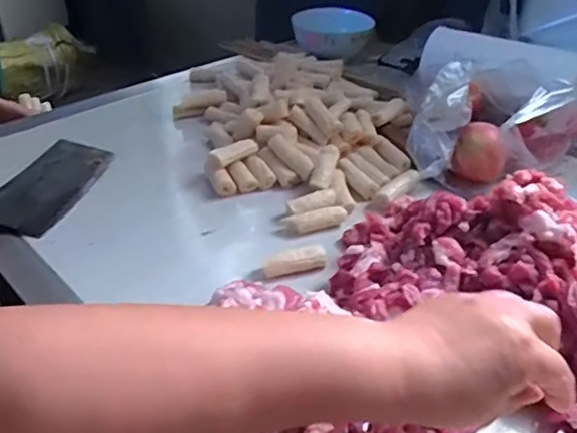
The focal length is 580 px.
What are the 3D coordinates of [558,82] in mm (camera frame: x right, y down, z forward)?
(283, -140, 605)

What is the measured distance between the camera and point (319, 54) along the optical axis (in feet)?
2.969

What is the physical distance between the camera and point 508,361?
0.312 meters

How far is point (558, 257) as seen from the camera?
1.451 ft

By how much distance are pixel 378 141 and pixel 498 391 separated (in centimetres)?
43.1

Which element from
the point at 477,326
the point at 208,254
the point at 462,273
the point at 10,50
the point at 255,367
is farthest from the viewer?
the point at 10,50

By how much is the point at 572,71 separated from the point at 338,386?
612 millimetres

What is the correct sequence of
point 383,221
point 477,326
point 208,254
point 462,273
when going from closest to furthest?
1. point 477,326
2. point 462,273
3. point 383,221
4. point 208,254

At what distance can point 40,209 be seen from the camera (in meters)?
0.591

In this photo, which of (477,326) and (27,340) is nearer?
(27,340)

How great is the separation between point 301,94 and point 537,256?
36.8 cm

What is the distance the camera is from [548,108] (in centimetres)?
58.5

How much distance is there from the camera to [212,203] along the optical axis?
0.635 m

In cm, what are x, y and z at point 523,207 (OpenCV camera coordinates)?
(19.1, -0.7, 47.0)

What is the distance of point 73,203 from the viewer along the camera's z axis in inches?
24.28

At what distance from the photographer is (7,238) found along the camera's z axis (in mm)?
569

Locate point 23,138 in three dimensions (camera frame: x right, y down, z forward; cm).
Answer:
(-33.7, -9.9, 73.4)

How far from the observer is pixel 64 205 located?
0.606 m

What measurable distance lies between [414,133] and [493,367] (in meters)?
0.398

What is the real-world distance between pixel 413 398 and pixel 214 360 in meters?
0.109

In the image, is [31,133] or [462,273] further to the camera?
[31,133]

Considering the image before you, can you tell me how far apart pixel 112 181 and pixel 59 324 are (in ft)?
1.463

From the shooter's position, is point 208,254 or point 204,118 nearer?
point 208,254
